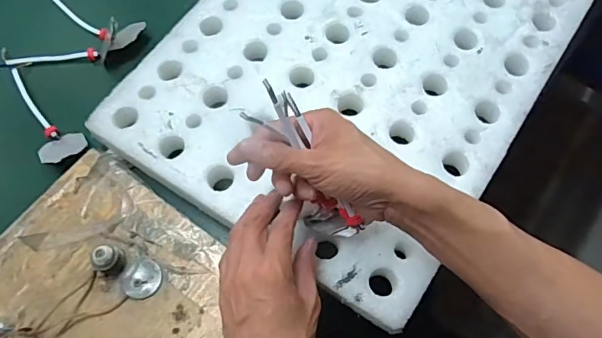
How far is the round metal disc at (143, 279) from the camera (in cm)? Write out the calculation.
Edge pixels: (141, 257), (141, 300)
Actual span ≈ 4.1 cm
Span in the image = 300 − 257 = 43 px
Focal length ≈ 480 px
Distance = focal length × actual span / span in the image = 480 × 4.1 / 43 = 45.8 cm
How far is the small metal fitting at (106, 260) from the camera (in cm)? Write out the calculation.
Edge pixels: (90, 260), (126, 260)
Actual span ≈ 3.3 cm
Span in the image = 126 − 90 = 36 px
Distance = focal length × actual span / span in the image = 480 × 3.3 / 36 = 44.0 cm
